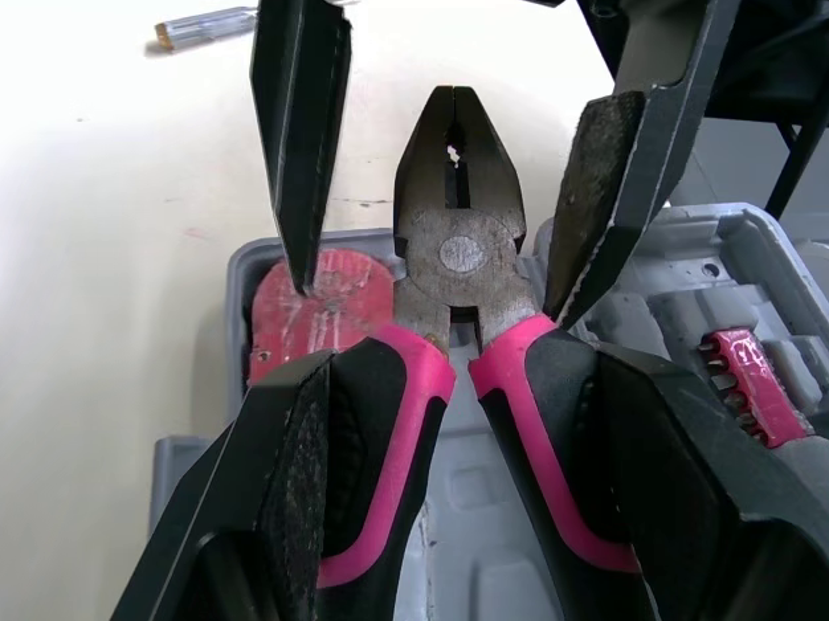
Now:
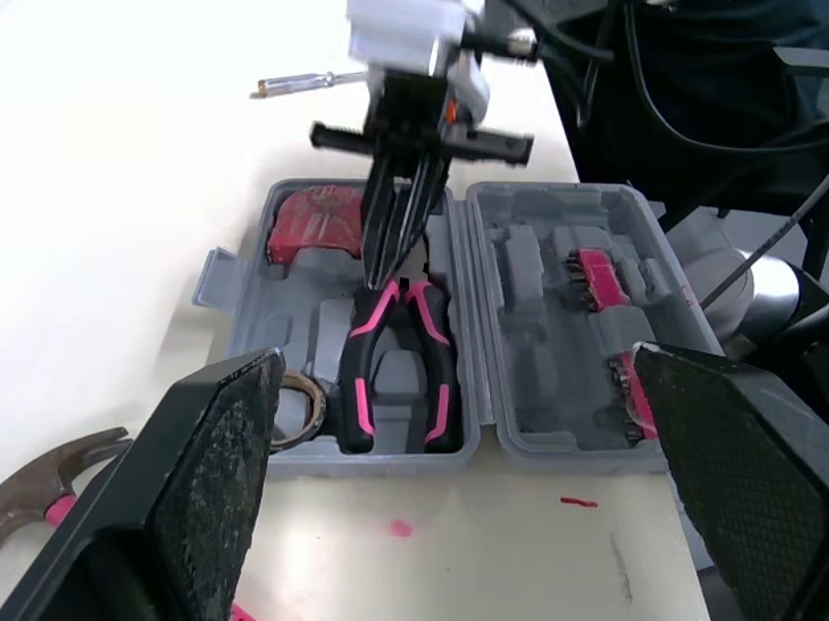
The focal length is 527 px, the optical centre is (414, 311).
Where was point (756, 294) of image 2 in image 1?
out of view
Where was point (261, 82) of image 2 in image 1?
[161, 28]
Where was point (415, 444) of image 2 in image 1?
out of view
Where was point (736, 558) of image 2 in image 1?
on the gripper
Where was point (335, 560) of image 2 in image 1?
out of view
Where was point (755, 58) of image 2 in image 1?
out of view
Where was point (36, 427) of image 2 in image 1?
out of view
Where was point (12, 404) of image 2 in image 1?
out of view
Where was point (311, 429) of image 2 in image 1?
out of view
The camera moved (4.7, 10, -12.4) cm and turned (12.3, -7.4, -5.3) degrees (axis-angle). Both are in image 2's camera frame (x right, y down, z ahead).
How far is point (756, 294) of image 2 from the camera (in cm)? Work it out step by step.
Match in image 1: out of view, so can't triangulate
Estimated depth ≈ 40.7 cm
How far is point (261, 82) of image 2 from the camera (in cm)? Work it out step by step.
Match in image 1: (161, 28)
Lens distortion: small
With the camera's turn undone = (161, 28) rotated by (-12.3, 7.4, 5.3) degrees = (276, 154)
Shift in y = 154 − 82 = 72 px
Pixels from centre = 154 − 311 = -157 px
Depth = (focal length × move down − pixels from centre × move ahead) / shift = (527 × 10 − (-157) × (-12.4)) / 72 = (5270 − 1946.8) / 72 = 3323.2 / 72 = 46.2 cm
